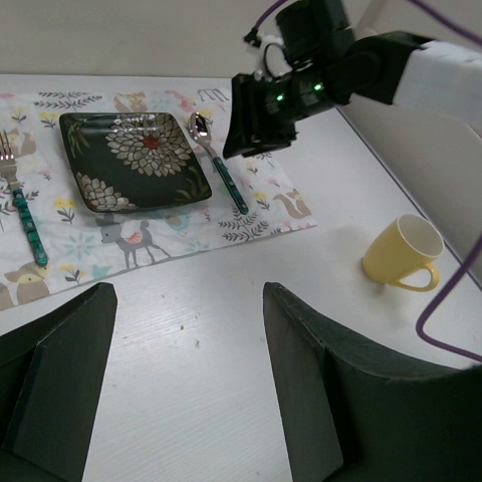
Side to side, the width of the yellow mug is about 9.1 cm.
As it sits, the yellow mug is 10.1 cm tall.
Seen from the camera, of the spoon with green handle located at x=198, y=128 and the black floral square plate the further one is the spoon with green handle.
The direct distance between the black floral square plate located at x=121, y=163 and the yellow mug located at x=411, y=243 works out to 45.6 cm.
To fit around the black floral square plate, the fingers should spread 19.2 cm.
